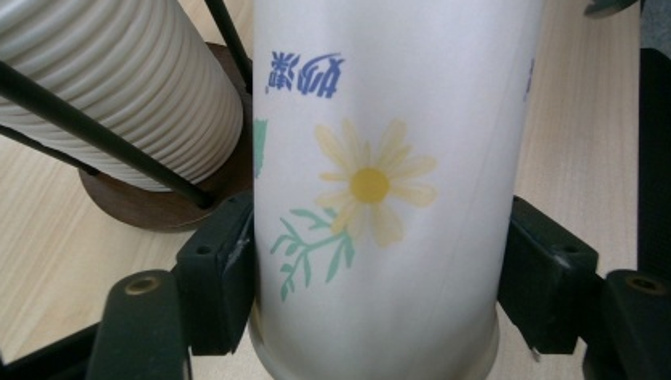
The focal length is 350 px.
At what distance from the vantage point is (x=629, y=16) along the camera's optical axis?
0.200 m

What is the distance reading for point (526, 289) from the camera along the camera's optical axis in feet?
0.216

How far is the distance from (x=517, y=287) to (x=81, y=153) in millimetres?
145

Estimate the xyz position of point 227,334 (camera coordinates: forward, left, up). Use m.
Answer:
(0.065, 0.020, -0.027)

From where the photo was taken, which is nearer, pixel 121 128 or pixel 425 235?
pixel 425 235

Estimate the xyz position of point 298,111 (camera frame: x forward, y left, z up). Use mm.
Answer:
(51, 5, 11)

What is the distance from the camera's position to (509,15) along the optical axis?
0.152 ft

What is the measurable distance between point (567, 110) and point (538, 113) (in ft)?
0.050

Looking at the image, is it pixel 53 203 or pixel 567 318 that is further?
pixel 53 203

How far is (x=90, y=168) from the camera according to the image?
17.1cm

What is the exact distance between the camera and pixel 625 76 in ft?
0.614

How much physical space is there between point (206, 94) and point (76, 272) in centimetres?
11.3

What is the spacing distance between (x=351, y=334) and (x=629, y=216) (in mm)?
173

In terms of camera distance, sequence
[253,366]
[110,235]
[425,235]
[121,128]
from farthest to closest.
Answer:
[110,235]
[253,366]
[121,128]
[425,235]

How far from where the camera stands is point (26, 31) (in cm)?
7.7

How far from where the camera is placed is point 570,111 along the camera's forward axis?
0.597 ft

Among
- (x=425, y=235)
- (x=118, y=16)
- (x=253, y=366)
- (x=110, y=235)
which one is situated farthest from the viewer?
(x=110, y=235)

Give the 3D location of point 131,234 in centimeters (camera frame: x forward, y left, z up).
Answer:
(17.4, 10.3, -2.2)

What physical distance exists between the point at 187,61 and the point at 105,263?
0.111m

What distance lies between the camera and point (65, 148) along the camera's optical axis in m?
0.123

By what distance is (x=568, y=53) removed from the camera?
19.4cm

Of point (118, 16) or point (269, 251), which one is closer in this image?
point (269, 251)

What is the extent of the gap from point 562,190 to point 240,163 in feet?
0.515
